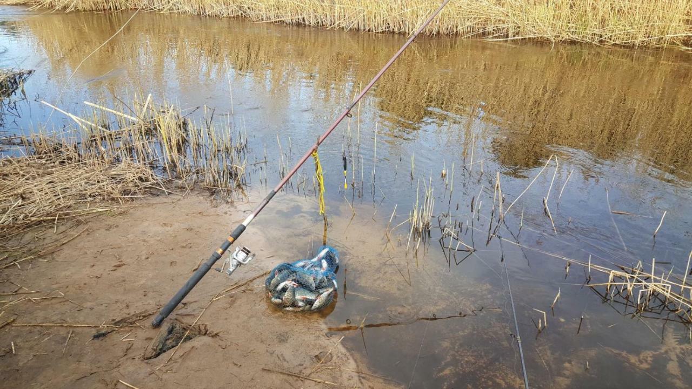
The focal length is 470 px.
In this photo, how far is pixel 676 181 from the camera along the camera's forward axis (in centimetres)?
610

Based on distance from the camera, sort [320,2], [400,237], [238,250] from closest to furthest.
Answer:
[238,250], [400,237], [320,2]

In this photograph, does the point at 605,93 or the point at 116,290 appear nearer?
the point at 116,290

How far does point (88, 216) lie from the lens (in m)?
4.86

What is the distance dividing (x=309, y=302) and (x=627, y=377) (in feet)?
7.86

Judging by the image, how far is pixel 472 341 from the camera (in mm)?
3660

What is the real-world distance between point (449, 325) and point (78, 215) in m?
3.82

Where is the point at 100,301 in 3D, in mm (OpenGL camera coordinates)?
(-1934, -846, -3717)

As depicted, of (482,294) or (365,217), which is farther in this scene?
(365,217)

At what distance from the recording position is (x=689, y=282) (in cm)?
425

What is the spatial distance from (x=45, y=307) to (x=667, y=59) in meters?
14.1

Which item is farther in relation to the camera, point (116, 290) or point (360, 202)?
point (360, 202)

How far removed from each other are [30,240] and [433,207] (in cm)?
409

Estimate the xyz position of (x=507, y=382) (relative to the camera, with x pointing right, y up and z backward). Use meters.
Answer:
(1.14, -1.32, -3.32)

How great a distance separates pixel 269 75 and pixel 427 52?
4722 mm

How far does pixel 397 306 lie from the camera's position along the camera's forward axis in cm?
396

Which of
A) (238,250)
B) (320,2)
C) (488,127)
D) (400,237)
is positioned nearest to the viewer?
(238,250)

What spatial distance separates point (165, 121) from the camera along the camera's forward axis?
627 centimetres

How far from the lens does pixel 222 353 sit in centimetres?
334

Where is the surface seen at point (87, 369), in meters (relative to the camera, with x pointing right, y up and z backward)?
(-1.71, -1.16, -3.11)

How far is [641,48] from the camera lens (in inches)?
512

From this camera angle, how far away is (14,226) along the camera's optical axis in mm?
4547

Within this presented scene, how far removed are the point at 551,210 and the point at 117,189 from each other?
16.3ft
